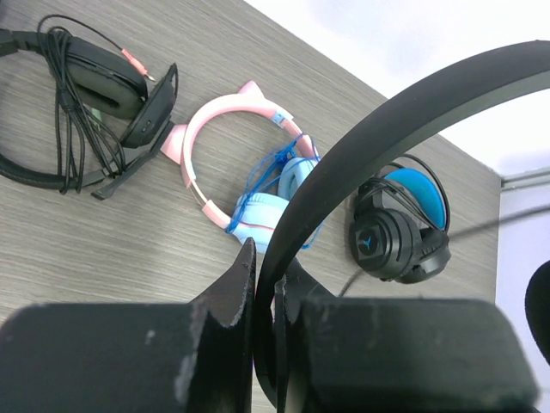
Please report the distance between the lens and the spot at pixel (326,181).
87 millimetres
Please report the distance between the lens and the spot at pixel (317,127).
524 millimetres
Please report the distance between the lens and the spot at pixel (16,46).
310 millimetres
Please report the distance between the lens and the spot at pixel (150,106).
331 millimetres
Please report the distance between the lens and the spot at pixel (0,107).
330 millimetres
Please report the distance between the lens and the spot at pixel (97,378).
29 millimetres
